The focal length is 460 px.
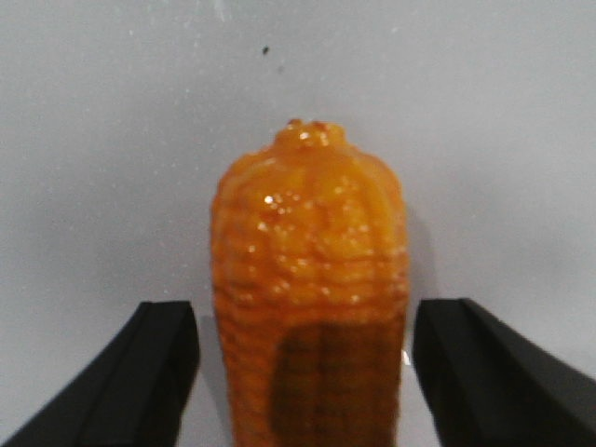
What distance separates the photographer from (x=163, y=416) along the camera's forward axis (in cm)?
8.6

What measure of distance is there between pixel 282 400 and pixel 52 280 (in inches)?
3.55

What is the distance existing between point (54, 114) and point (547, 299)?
15.2cm

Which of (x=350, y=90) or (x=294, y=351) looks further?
(x=350, y=90)

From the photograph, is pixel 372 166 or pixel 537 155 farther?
pixel 537 155

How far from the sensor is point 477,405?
7.7 cm

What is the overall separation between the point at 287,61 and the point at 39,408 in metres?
0.14

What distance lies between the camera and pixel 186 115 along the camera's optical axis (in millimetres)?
133

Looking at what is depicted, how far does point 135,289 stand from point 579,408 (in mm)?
118

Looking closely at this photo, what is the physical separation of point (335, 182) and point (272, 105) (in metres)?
0.05

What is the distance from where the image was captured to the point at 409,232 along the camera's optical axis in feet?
0.43

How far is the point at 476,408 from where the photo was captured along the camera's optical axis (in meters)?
0.08

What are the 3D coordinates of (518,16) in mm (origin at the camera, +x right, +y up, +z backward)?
(58, 51, -121)

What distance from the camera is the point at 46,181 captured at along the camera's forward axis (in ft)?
0.46

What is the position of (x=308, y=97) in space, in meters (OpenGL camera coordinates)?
(0.004, 0.032, -0.127)

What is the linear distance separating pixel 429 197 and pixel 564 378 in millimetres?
62

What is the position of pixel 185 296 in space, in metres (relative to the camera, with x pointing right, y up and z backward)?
(-0.033, -0.026, -0.141)

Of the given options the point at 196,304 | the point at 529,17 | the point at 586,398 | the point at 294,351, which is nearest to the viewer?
the point at 586,398

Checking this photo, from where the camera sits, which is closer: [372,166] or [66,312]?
[372,166]

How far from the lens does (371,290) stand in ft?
0.30

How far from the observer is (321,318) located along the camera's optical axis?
0.09 meters

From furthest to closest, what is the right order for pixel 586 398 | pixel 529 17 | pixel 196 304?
pixel 196 304 > pixel 529 17 > pixel 586 398

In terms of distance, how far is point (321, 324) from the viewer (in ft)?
0.29
